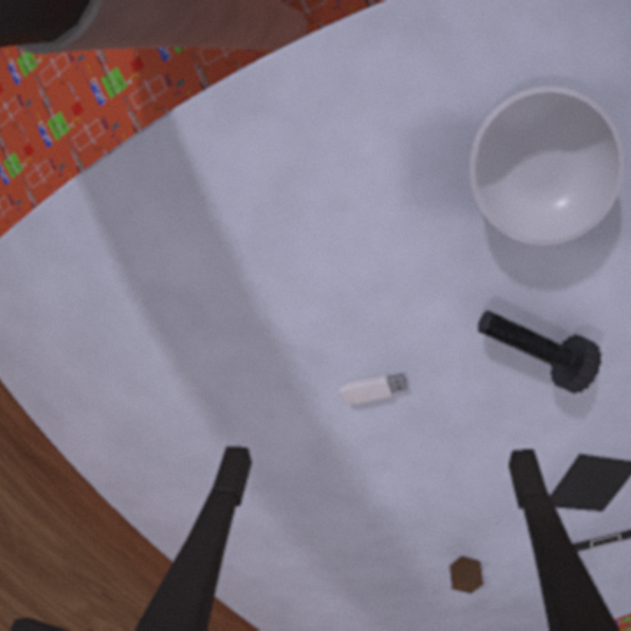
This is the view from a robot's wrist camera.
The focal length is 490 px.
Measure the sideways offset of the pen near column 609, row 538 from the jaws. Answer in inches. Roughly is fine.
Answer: 9 inches right
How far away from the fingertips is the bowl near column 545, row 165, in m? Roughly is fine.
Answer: 0.21 metres
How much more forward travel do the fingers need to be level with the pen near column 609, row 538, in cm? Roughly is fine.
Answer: 18 centimetres
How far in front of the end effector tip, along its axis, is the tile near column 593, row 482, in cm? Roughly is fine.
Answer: 18 centimetres
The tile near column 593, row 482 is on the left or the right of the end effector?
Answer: right
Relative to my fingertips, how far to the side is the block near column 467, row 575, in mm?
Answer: 83 millimetres right
